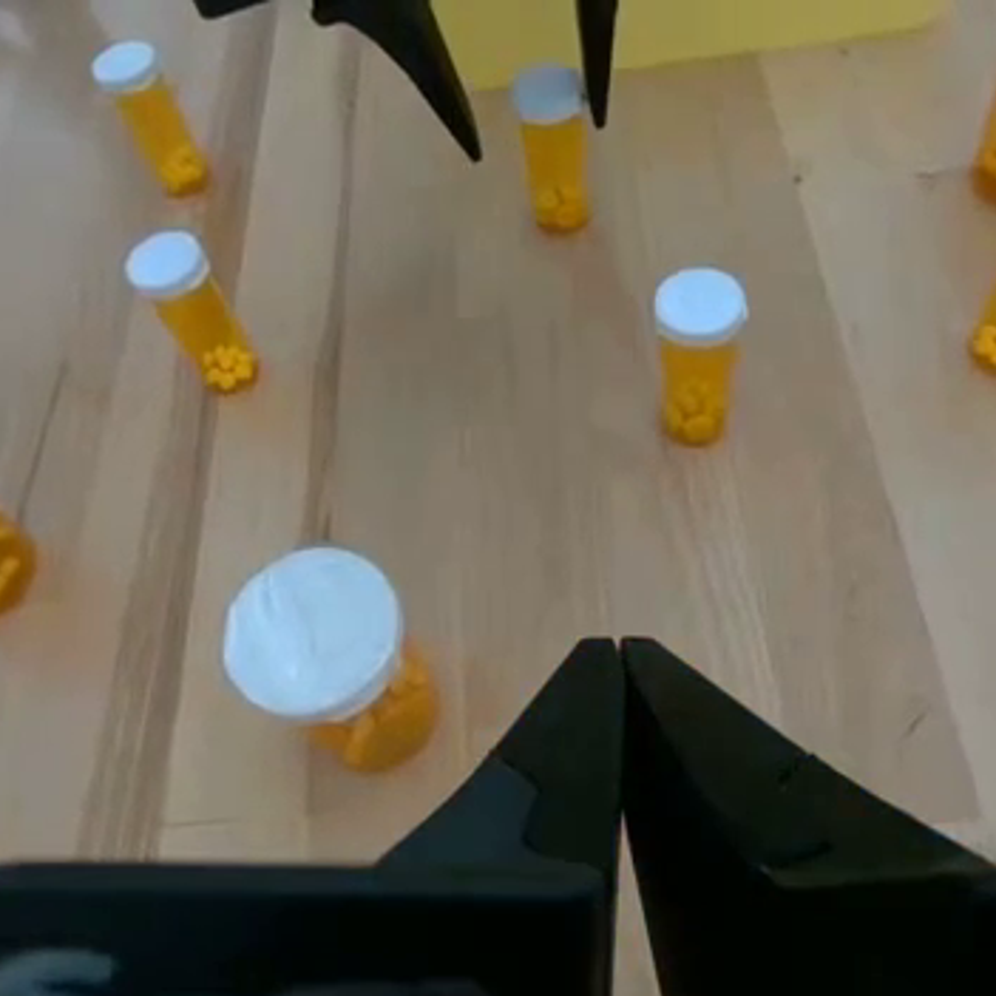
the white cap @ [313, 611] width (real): 0.04 metres
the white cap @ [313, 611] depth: 0.23 metres
